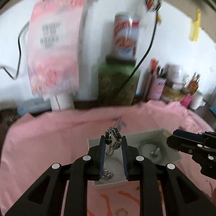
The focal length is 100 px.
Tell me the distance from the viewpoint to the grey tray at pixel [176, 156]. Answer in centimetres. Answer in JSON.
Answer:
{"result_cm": 17.2}
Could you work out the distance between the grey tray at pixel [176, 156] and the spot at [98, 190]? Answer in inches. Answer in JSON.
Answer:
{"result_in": 7.2}
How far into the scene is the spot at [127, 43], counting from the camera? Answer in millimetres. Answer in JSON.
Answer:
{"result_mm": 199}
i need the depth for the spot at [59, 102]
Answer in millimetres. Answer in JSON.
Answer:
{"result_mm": 258}
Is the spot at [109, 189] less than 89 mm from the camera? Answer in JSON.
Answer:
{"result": false}
